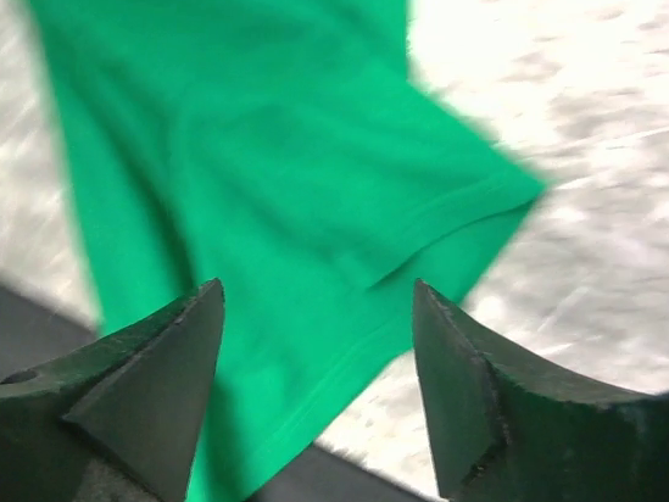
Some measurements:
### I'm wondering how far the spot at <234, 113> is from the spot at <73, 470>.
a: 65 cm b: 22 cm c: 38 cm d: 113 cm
b: 22 cm

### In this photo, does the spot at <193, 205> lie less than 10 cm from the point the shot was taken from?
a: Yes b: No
b: No

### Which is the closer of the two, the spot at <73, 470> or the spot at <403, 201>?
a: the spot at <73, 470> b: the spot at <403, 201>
a: the spot at <73, 470>

